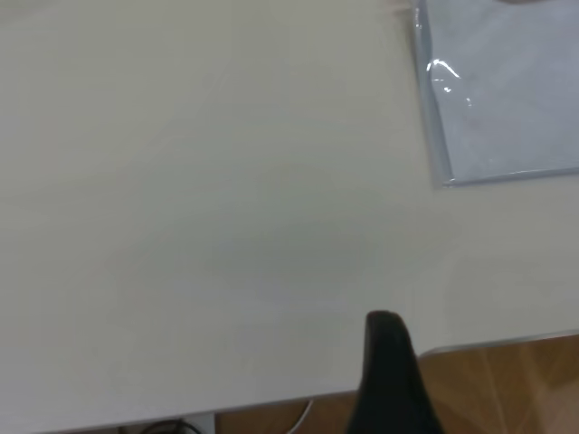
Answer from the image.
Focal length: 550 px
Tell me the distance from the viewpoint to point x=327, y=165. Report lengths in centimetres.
Around 50.7 centimetres.
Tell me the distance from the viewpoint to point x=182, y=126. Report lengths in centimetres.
Around 52.6 centimetres.
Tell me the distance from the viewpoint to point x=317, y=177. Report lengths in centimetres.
Around 50.2 centimetres.
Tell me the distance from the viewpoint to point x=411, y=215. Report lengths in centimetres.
Around 48.5 centimetres.
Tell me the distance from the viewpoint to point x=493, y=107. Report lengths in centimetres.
Around 53.1 centimetres.
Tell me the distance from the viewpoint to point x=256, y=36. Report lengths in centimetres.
Around 57.0 centimetres.
